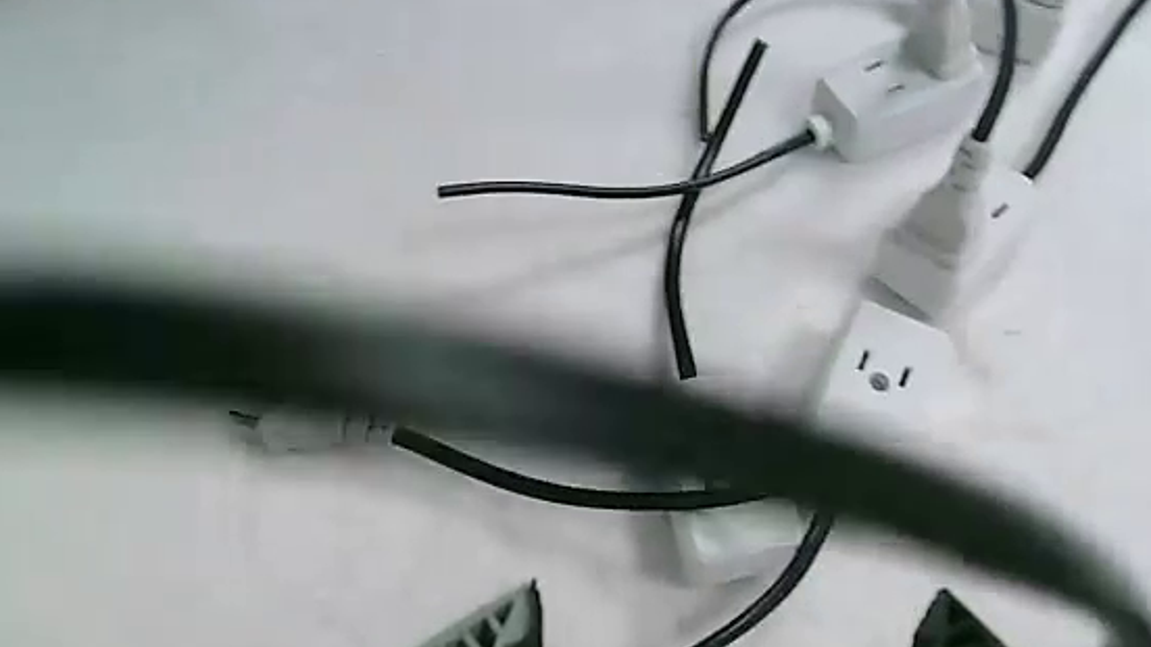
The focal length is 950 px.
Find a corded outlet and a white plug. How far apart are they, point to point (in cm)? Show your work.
Corded outlet: at (876, 103), depth ≈ 27.6 cm
White plug: at (960, 232), depth ≈ 25.1 cm
Gap across the image ≈ 4.5 cm
Depth gap = 27.6 - 25.1 = 2.5 cm
Straight-line distance = sqrt(gap across the image^2 + depth gap^2) = sqrt(4.5^2 + 2.5^2) = 5.1 cm
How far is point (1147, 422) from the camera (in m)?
0.244
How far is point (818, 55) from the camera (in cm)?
28.5
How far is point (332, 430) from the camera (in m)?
0.246
